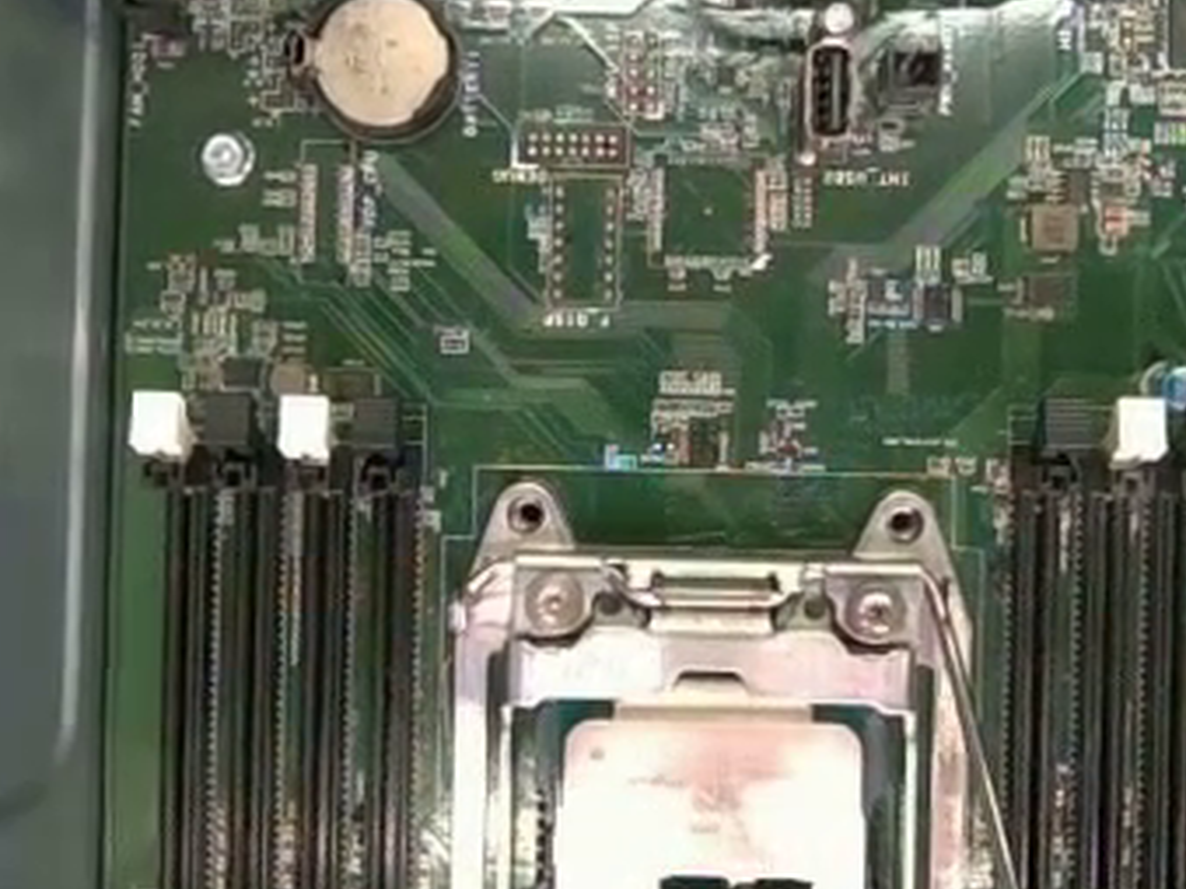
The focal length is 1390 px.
If the image is turned a quarter turn clockwise, does the thin lever @ (988, 775) end up higher or lower than the cpu @ (687, 796)?
Answer: Lower
Sweeping a vertical line from the image's left edge toward its right, would it reach the thin lever @ (988, 775) before the cpu @ (687, 796)?
Answer: No
Reading the photo right to left like a line of Arabic text, do you come to the coin battery @ (386, 68) before or after the photo's centre?
Answer: After
